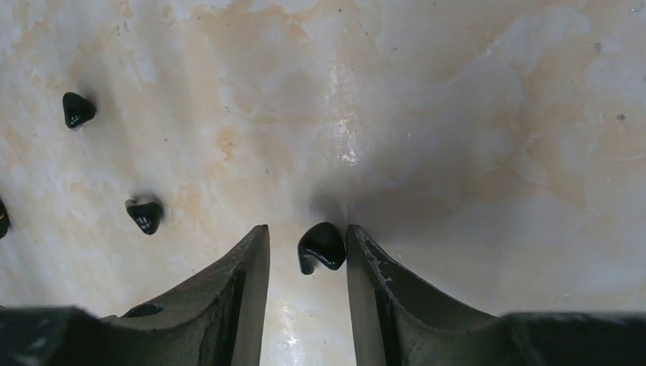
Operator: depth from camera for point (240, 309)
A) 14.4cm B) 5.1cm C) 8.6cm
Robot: C) 8.6cm
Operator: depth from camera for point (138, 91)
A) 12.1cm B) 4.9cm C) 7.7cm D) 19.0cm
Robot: D) 19.0cm
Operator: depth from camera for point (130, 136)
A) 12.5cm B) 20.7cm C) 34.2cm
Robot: B) 20.7cm
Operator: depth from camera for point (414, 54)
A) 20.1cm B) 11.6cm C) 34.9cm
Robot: B) 11.6cm
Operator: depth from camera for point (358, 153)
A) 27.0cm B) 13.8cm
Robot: B) 13.8cm
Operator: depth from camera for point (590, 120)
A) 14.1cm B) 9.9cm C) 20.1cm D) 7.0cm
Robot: B) 9.9cm
